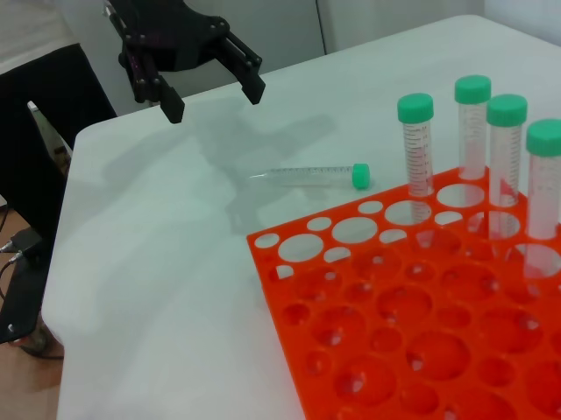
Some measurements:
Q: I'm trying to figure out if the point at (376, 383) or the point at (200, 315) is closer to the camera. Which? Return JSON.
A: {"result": "point at (376, 383)"}
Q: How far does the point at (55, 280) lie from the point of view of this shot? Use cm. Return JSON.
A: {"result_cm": 45.1}
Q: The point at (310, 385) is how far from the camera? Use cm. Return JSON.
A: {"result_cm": 24.4}
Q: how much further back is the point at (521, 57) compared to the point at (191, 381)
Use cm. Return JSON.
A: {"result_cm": 31.7}
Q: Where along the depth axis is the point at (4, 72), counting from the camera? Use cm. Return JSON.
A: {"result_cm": 116.2}
